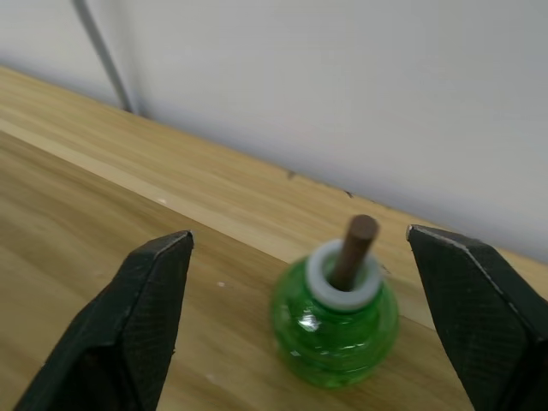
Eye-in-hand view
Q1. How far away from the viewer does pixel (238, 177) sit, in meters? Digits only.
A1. 0.214

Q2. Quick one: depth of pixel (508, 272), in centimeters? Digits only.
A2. 6.6

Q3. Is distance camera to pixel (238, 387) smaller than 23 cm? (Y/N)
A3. Y

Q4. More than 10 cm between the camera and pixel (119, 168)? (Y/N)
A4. Y

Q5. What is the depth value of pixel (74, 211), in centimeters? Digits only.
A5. 18.9

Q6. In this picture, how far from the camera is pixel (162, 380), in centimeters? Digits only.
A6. 7.4

